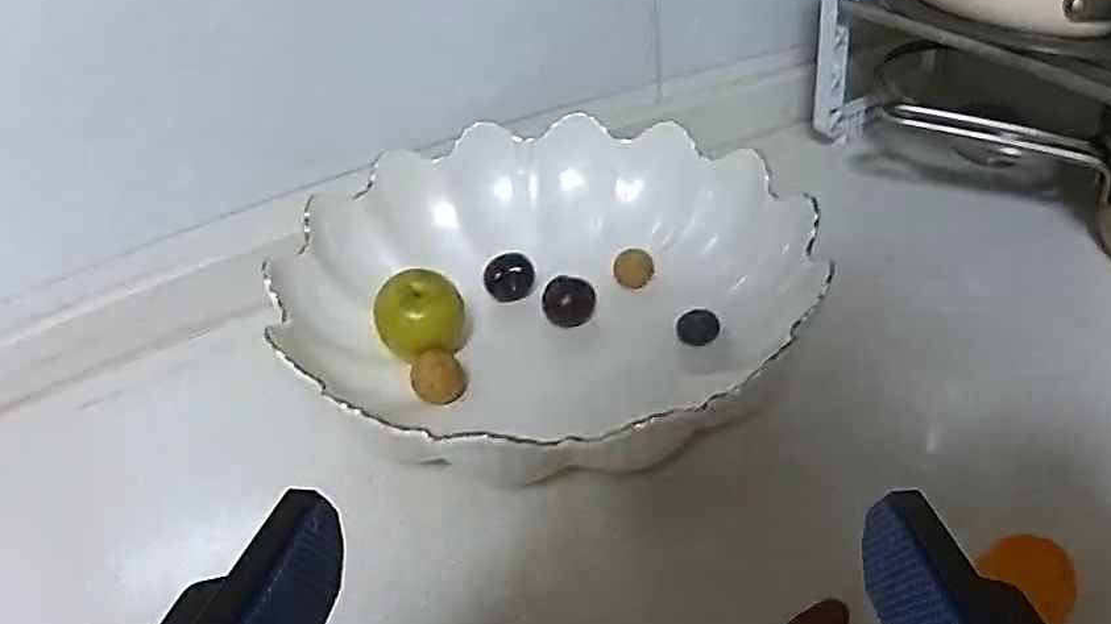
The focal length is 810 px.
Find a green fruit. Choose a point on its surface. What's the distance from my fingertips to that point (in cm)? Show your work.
Where the fingertips would meet: pixel (600, 495), depth ~ 13.1 cm
Green fruit: pixel (415, 308), depth ~ 39.9 cm
Ahead = object depth - fingertip depth = 39.9 - 13.1 = 26.8 cm
Right of the fingertips ~ -9.3 cm
Down from the fingertips ~ -2.3 cm
Straight-line distance = sqrt(ahead**2 + right**2 + down**2) = sqrt(26.8**2 + (-9.3)**2 + (-2.3)**2) = 28.5 cm
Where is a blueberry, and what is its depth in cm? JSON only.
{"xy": [512, 273], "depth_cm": 45.1}
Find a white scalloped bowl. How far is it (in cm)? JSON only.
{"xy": [606, 398], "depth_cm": 39.8}
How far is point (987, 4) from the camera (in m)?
0.458
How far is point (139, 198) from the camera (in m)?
0.426
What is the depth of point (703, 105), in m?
0.603
